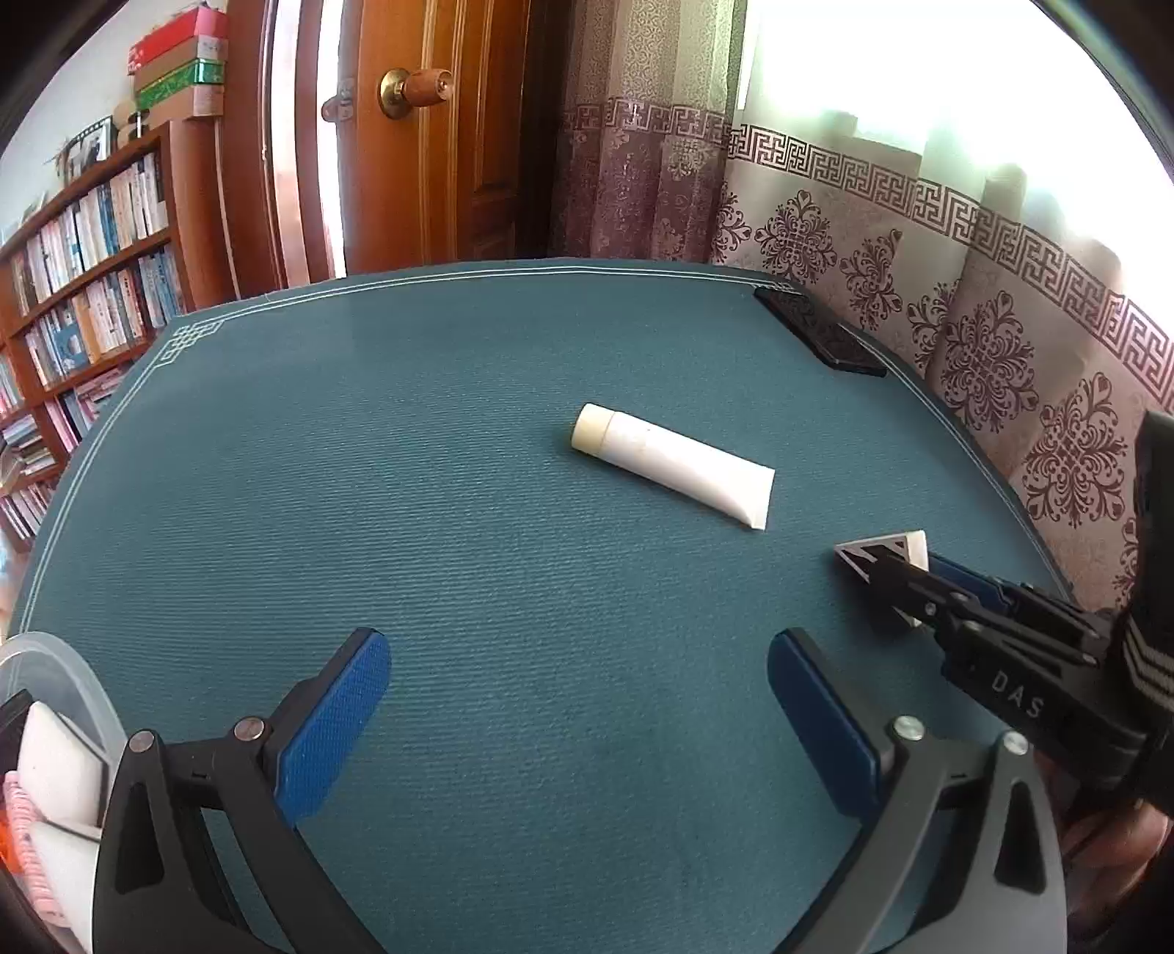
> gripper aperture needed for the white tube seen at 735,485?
2.5 cm
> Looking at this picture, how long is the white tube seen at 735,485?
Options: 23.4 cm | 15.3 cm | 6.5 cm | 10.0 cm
10.0 cm
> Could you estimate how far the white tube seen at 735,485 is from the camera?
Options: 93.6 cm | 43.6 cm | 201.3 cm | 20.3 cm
20.3 cm
